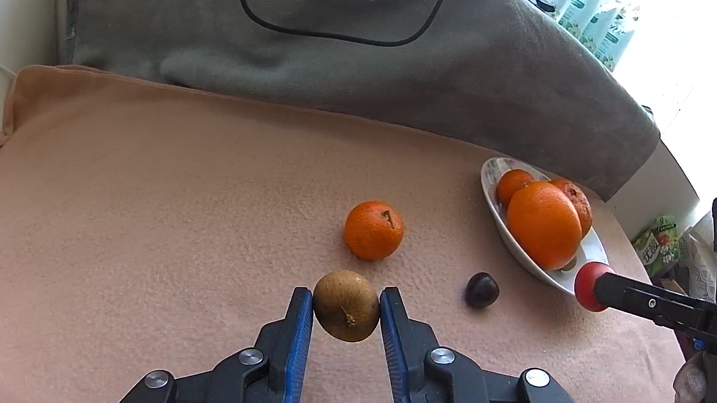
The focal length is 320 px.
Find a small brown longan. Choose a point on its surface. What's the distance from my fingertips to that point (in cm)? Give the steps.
Where the fingertips would meet: at (346, 297), depth: about 13.1 cm
Small brown longan: at (346, 305), depth: about 11.4 cm
Forward = object depth - fingertip depth = 11.4 - 13.1 = -1.7 cm
Right of the fingertips: about 0.0 cm
Down from the fingertips: about -0.1 cm
Straight-line distance = sqrt(forward^2 + right^2 + down^2) = sqrt((-1.7)^2 + 0.0^2 + (-0.1)^2) = 1.7 cm
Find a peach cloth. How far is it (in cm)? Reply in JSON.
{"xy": [147, 208], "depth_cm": 16.7}
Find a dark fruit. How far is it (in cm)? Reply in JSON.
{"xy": [481, 289], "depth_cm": 19.4}
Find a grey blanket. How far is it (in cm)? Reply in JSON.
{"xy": [300, 2], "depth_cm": 20.2}
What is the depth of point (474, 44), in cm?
23.0
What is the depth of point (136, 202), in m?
0.166
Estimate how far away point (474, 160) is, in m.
0.321
